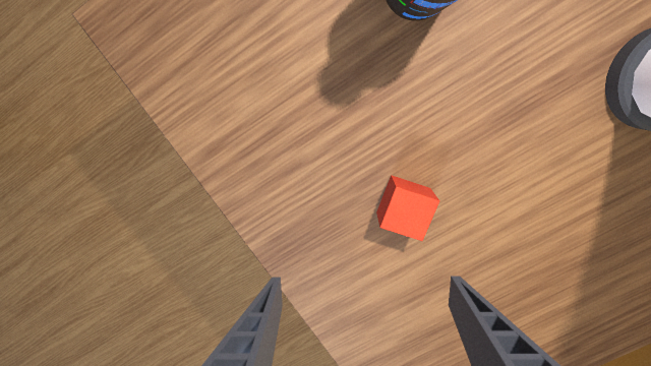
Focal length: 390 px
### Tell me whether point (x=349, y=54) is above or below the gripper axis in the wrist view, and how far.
87 mm up

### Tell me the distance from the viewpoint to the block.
343 mm

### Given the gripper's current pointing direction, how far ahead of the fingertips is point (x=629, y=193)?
224 mm

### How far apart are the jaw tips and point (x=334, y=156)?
232 mm

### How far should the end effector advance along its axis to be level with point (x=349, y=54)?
236 mm

